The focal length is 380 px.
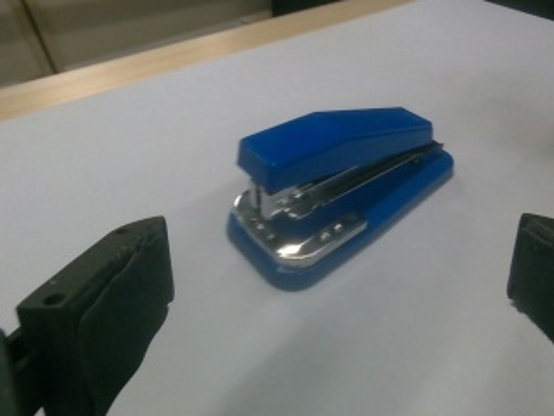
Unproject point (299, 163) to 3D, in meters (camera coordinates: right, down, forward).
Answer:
(0.009, -0.017, 0.145)

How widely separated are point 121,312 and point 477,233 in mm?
178

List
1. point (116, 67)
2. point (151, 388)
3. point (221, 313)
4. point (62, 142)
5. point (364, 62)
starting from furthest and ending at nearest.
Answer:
point (116, 67)
point (364, 62)
point (62, 142)
point (221, 313)
point (151, 388)

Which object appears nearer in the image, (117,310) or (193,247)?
(117,310)

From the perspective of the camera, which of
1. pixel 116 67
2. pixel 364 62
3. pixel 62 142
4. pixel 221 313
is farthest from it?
pixel 116 67

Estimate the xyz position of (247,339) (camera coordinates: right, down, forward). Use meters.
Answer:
(-0.012, 0.053, 0.152)

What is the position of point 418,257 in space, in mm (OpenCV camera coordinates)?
(69, 24, 179)

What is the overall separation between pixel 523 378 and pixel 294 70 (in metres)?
0.268

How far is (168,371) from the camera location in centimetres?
14.4

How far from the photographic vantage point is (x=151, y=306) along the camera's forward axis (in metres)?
0.083

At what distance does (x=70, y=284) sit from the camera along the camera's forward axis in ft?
0.213

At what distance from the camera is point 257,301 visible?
164 mm

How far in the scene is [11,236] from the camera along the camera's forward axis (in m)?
0.193

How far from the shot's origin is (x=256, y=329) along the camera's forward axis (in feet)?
0.510

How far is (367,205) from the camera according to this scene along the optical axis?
0.614 ft

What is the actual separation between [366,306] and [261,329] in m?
0.046

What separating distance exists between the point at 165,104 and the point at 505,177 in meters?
0.235

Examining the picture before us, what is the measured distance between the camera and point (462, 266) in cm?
17.5

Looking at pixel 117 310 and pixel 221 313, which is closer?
pixel 117 310

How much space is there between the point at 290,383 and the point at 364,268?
0.205 ft

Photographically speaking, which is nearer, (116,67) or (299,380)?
(299,380)

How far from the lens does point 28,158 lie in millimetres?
238

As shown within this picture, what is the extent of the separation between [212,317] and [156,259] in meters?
0.082
